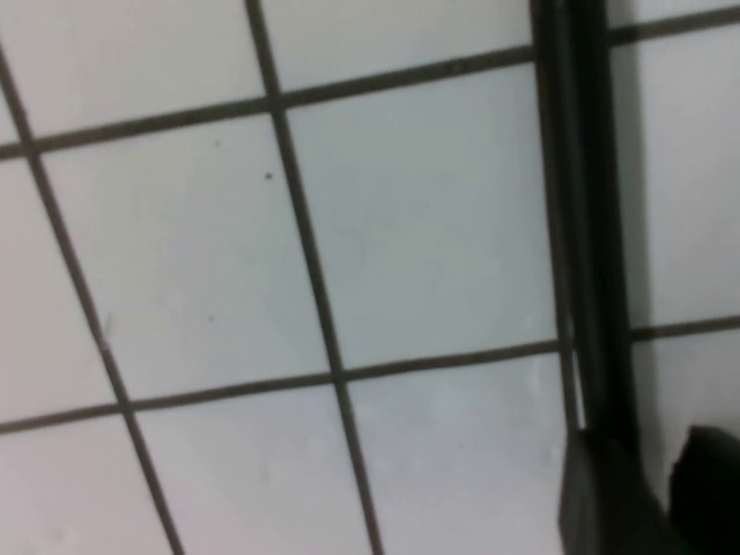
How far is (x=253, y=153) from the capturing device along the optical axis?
0.472 ft

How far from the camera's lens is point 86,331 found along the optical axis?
0.161 m

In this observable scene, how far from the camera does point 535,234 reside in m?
0.138

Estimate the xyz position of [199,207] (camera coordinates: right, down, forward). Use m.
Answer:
(-0.036, -0.018, 0.149)

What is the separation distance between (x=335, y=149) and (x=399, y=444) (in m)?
0.071

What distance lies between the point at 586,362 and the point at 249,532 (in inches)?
3.83

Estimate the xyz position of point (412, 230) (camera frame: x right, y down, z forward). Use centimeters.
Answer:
(0.9, -1.3, 14.2)

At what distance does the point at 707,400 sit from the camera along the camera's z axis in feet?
0.515

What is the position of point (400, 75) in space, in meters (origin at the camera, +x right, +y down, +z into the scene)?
(0.006, -0.040, 0.131)

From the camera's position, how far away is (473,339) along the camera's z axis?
15.3 cm

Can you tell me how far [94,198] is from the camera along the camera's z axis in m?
0.149

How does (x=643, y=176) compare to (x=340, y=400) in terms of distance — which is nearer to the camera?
(x=643, y=176)

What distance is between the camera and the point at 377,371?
160mm

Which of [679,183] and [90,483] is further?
[90,483]

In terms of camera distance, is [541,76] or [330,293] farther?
[330,293]

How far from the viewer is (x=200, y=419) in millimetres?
171

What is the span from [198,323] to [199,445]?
34mm

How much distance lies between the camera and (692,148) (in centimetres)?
13.1

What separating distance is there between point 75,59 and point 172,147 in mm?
24

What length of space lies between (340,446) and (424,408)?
2.3 cm

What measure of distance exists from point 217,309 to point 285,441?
37 millimetres
